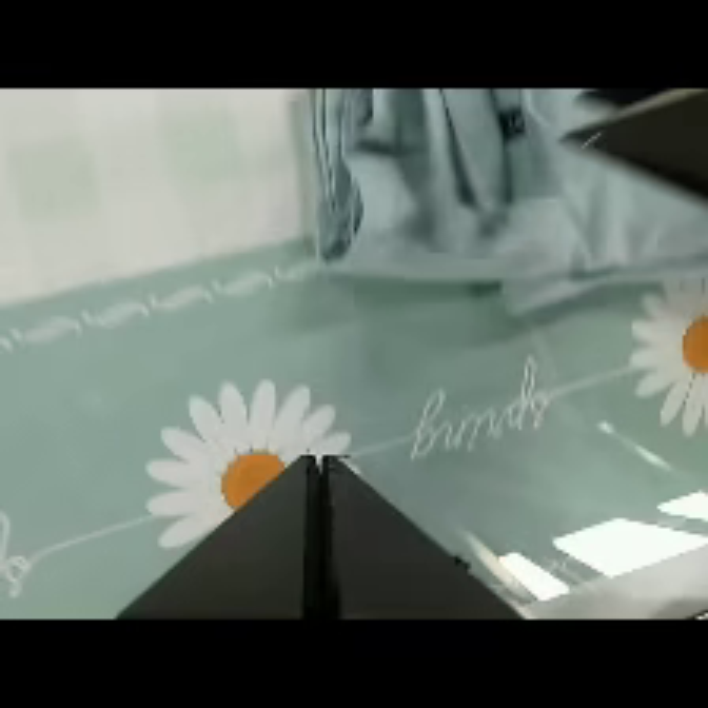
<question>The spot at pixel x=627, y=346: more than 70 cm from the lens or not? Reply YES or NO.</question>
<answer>NO.</answer>
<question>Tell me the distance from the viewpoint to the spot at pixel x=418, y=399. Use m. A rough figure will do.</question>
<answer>0.44 m.</answer>
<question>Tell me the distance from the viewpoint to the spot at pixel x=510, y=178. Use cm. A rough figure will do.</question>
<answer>45 cm.</answer>
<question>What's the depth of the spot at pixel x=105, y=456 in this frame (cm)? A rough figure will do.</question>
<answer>39 cm.</answer>
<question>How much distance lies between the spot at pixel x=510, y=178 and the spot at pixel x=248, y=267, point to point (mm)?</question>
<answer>168 mm.</answer>
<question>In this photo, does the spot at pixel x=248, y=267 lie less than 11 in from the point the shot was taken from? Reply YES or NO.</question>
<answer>NO.</answer>
